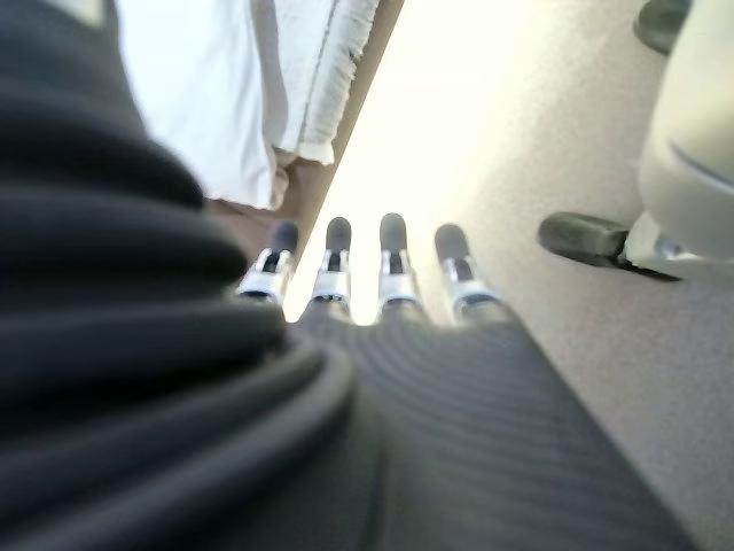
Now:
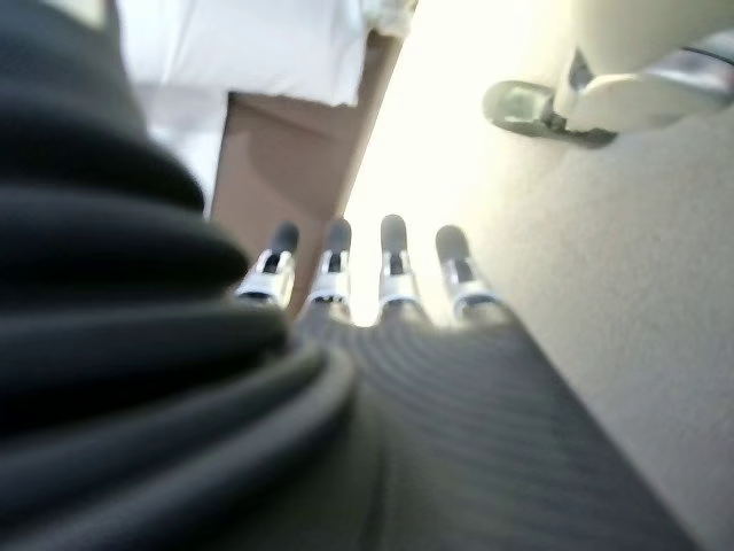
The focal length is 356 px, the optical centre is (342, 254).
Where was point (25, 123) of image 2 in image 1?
on the gripper
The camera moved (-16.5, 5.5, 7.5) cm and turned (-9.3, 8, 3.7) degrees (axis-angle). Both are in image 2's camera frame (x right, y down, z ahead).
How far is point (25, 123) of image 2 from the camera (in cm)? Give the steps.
Same point in image 1: it moves with the camera, so can't triangulate
Estimated depth ≈ 5.2 cm
